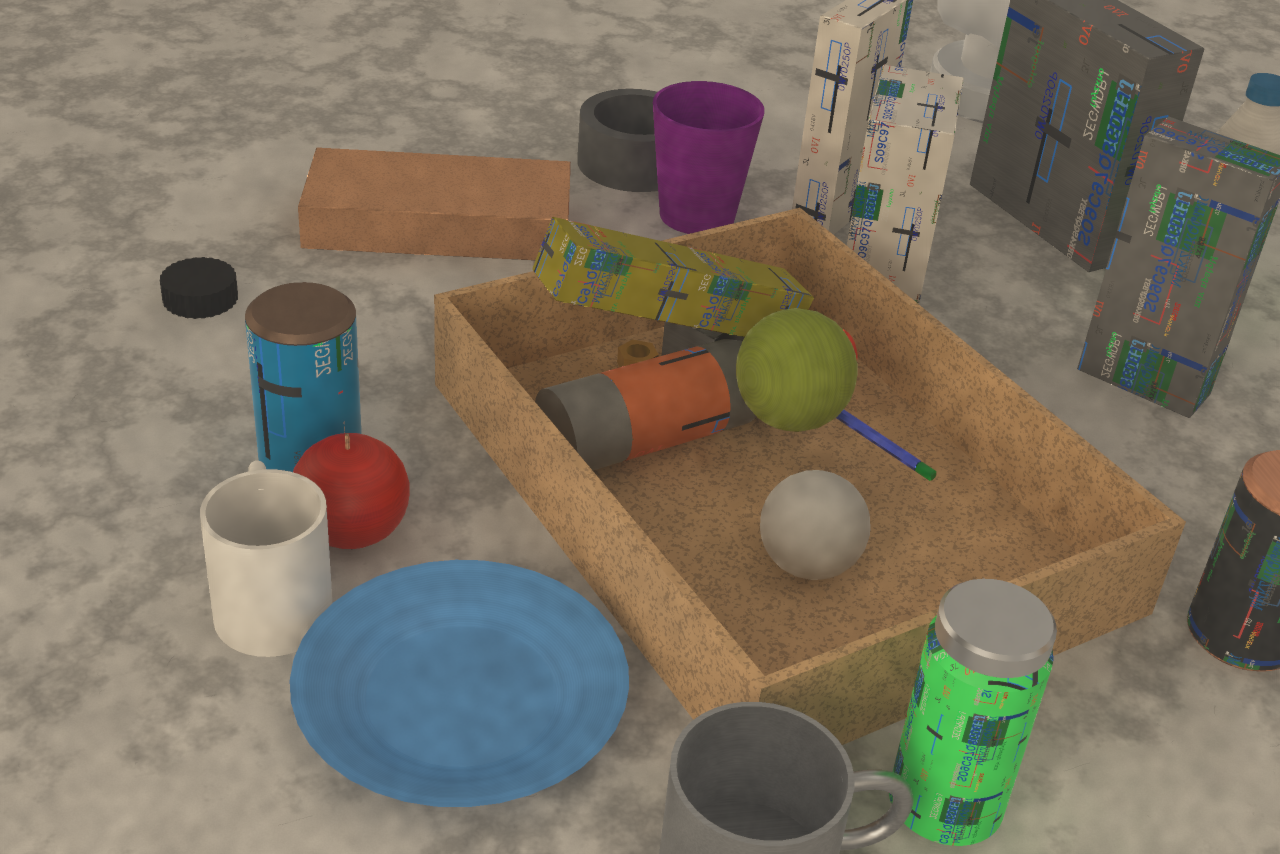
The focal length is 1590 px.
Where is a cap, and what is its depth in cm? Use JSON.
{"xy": [199, 287], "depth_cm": 115.6}
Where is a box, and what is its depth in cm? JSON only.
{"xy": [845, 102], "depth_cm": 123.7}
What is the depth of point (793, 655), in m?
0.92
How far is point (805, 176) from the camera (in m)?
1.29
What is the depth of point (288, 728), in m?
0.86
